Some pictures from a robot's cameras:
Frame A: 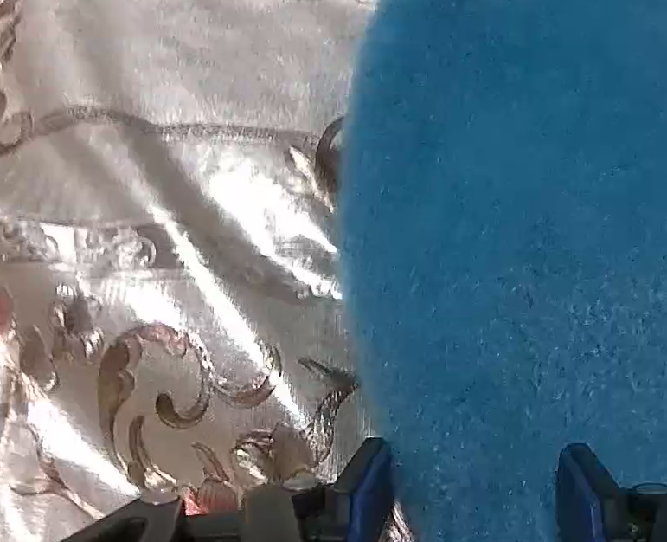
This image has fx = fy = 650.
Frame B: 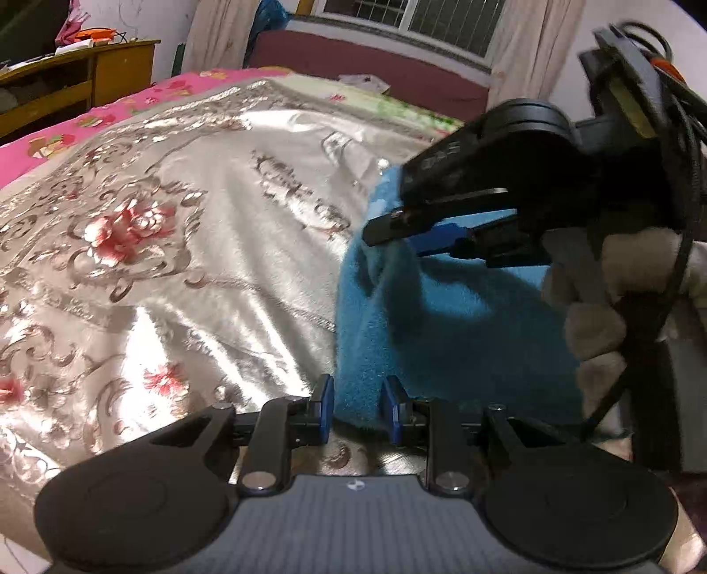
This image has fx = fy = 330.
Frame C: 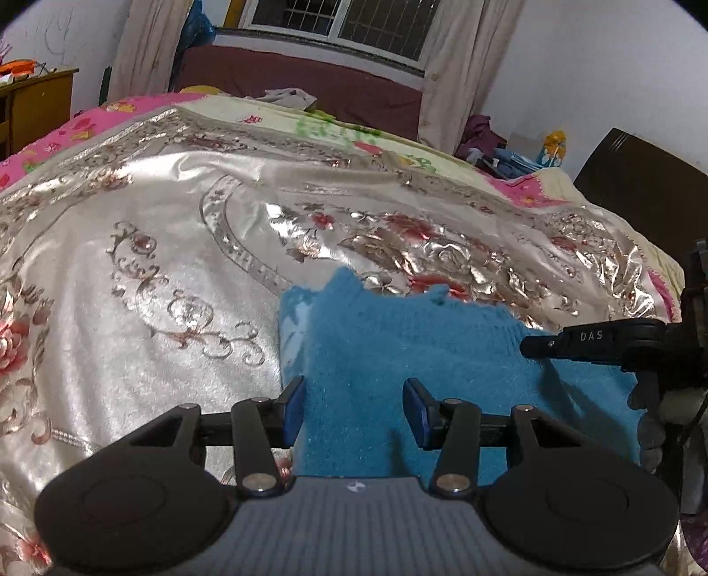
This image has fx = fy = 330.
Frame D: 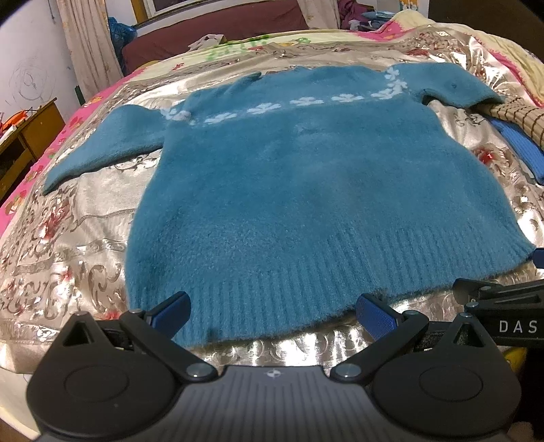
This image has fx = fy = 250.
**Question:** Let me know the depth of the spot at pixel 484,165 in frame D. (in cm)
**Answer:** 22 cm

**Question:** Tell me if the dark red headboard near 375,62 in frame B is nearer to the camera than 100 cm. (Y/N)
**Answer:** N

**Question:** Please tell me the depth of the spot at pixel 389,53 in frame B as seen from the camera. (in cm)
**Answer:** 162 cm

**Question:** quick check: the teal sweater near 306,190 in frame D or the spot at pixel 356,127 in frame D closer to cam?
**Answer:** The teal sweater near 306,190 in frame D

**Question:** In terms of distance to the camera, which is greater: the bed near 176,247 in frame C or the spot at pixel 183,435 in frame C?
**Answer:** The bed near 176,247 in frame C

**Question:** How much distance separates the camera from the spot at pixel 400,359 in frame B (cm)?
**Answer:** 16 cm

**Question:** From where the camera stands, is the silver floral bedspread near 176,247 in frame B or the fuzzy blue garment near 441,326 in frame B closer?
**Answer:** The fuzzy blue garment

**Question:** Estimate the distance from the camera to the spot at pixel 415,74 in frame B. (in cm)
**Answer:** 167 cm

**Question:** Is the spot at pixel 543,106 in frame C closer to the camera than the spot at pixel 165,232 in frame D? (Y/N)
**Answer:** N

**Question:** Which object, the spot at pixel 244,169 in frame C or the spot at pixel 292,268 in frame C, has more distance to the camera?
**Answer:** The spot at pixel 244,169 in frame C

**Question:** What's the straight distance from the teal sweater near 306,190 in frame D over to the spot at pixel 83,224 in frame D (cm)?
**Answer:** 28 cm

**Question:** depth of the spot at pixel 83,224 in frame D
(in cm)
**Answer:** 26 cm

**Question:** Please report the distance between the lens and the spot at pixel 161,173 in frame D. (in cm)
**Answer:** 28 cm

